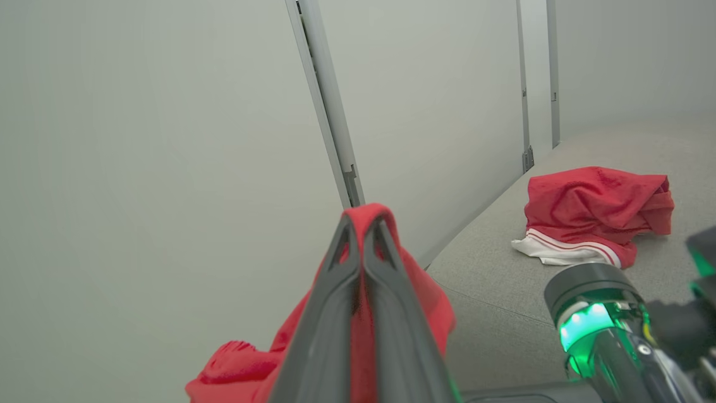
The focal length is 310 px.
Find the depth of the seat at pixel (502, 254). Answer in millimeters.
516
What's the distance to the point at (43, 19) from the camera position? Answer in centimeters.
38
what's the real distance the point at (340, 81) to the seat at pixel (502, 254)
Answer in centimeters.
50
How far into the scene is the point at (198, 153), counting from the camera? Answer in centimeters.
52
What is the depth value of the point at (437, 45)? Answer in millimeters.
926
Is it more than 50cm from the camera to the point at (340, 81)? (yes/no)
Yes.
